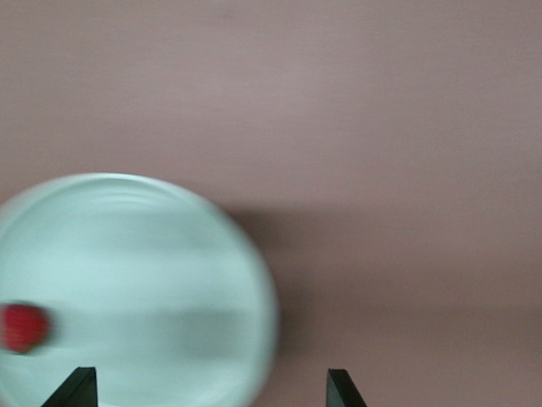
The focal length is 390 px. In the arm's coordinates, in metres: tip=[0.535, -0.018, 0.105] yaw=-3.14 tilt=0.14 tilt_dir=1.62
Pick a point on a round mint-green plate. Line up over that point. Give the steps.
Round mint-green plate: at (165, 236)
Spot straight below the gripper: (221, 285)
Offset right in the image ≈ -0.037 m
Offset up in the image ≈ 0.035 m
Image right, in the arm's axes = (cos(yaw), sin(yaw)) = (cos(-3.14), sin(-3.14)) = (-1.000, -0.002)
Image up, in the arm's axes = (-sin(yaw), cos(yaw)) = (0.002, -1.000)
Move = offset right * image right + offset up * image up = -0.037 * (-1.000, -0.002) + 0.035 * (0.002, -1.000) = (0.037, -0.035) m
New position = tip + move = (0.535, -0.018) + (0.037, -0.035) = (0.572, -0.053) m
Length of the move = sqrt(0.037^2 + (-0.035)^2) = 0.051 m
Lined up to begin with (within 0.02 m)? 0.051 >= 0.02, so no
